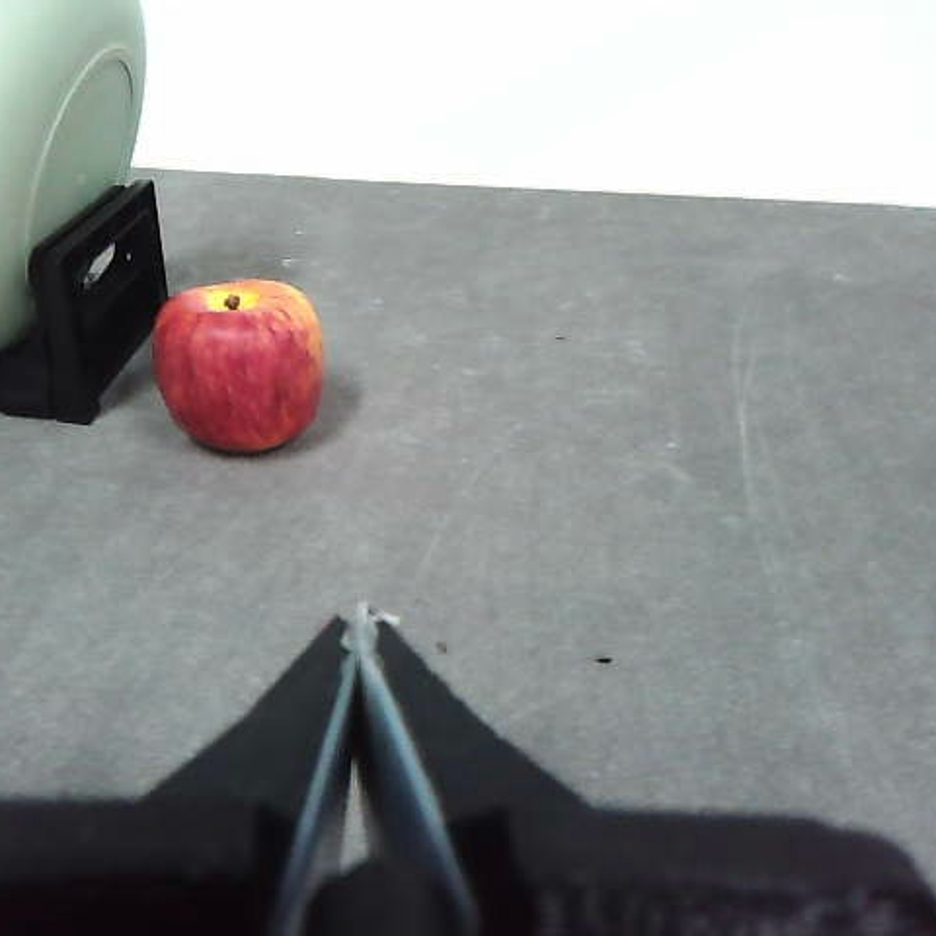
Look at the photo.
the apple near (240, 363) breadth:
6.8 centimetres
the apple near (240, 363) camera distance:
34.5 centimetres
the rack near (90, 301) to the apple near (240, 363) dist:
9.7 centimetres
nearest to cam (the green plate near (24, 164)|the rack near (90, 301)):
The green plate
